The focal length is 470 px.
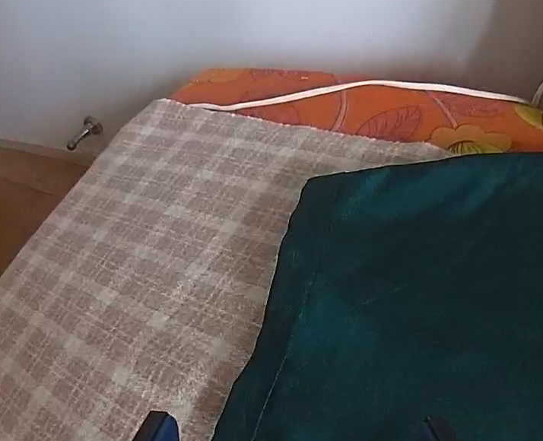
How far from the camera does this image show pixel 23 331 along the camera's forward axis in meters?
0.299

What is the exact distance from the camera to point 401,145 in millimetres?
320

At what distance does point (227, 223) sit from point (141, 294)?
0.240 ft

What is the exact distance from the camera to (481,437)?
0.176 m

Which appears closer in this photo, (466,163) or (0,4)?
(466,163)

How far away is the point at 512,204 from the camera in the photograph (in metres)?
0.253

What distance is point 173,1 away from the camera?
0.562 metres

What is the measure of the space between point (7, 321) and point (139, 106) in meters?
0.550

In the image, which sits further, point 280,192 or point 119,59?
point 119,59

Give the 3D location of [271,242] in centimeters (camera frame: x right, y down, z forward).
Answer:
(0.0, 1.4, 29.3)

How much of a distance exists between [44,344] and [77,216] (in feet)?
0.396

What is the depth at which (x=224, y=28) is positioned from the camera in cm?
55.6

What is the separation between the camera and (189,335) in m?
0.258

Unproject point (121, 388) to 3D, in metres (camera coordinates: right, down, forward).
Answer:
(-0.087, 0.093, 0.246)

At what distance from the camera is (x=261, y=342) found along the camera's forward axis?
0.229 meters

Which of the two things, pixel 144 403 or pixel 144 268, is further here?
pixel 144 268

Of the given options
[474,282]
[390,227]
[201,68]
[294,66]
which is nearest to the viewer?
[474,282]

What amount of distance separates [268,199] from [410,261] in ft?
0.369

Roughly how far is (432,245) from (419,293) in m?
0.032

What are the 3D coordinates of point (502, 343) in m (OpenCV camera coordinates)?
(0.112, 0.056, 0.202)

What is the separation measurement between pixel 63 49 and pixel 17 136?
1.779 feet

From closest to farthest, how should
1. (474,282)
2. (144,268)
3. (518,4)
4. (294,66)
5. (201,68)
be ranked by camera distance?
1. (474,282)
2. (144,268)
3. (518,4)
4. (294,66)
5. (201,68)

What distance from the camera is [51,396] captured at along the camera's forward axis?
25.5 cm
